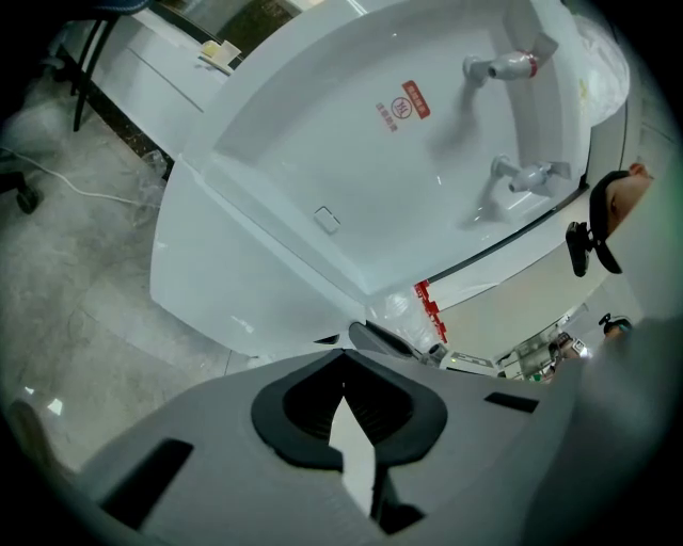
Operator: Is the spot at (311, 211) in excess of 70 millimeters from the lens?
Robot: Yes.
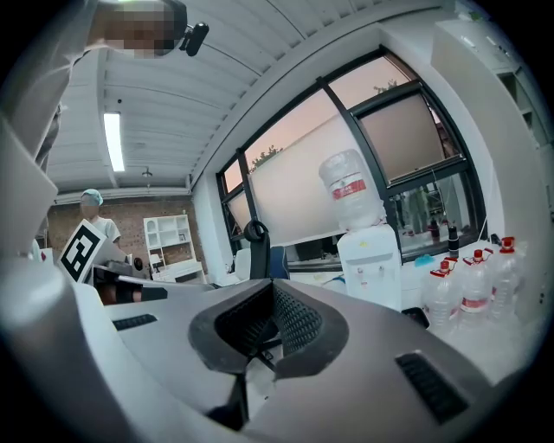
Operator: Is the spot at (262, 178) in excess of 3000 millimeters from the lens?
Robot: No.
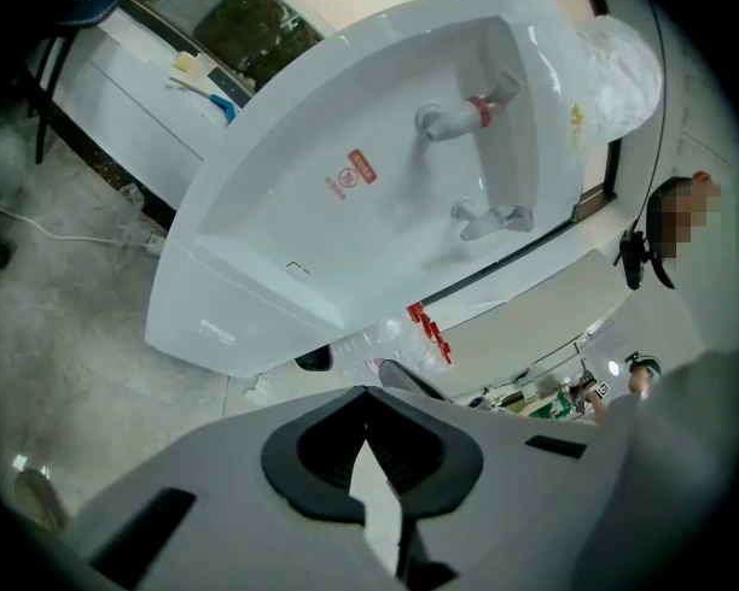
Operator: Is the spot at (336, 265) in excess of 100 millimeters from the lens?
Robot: Yes.
